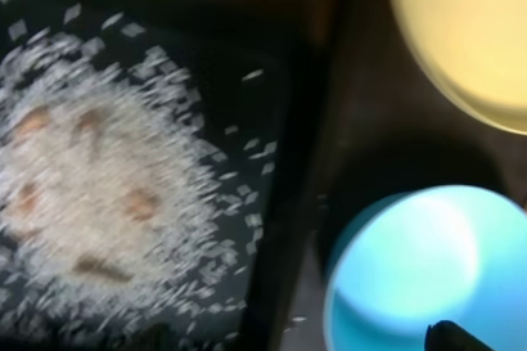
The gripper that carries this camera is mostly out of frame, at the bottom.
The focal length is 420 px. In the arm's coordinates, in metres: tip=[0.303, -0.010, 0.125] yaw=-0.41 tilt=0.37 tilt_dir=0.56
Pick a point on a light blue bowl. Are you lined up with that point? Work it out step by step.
Light blue bowl: pixel (441, 255)
Where the gripper would land: (246, 221)
Error right in the picture ≈ 0.114 m
Error up in the picture ≈ -0.024 m
Picture right, in the arm's axes = (cos(yaw), sin(yaw)) = (cos(-0.41), sin(-0.41)) = (0.917, -0.399)
Picture up, in the arm's axes = (-sin(yaw), cos(yaw)) = (0.399, 0.917)
Move = error right · picture right + error up · picture up = 0.114 · (0.917, -0.399) + (-0.024) · (0.399, 0.917) = (0.095, -0.067) m
Goal = tip + move = (0.303, -0.010) + (0.095, -0.067) = (0.398, -0.077) m
Length of the move = √(0.095² + (-0.067)²) = 0.116 m
Lined up (within 0.02 m)? 0.116 ≥ 0.02, so no
